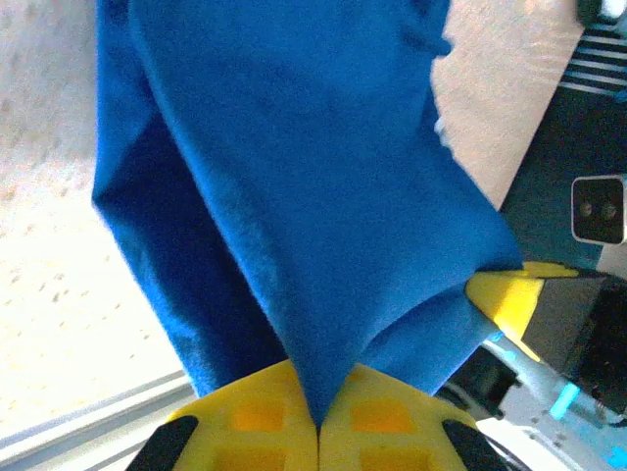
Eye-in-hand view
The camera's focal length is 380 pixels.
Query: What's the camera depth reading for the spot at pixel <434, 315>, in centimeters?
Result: Approximately 20.4 cm.
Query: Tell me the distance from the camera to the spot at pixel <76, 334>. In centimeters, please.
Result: Approximately 17.8 cm.
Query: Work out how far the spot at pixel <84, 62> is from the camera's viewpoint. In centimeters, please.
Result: Approximately 13.4 cm.
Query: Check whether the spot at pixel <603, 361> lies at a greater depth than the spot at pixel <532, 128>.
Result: No.
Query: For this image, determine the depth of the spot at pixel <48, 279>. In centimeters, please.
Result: Approximately 15.8 cm.
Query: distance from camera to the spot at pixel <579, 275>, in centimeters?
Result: Approximately 21.6 cm.
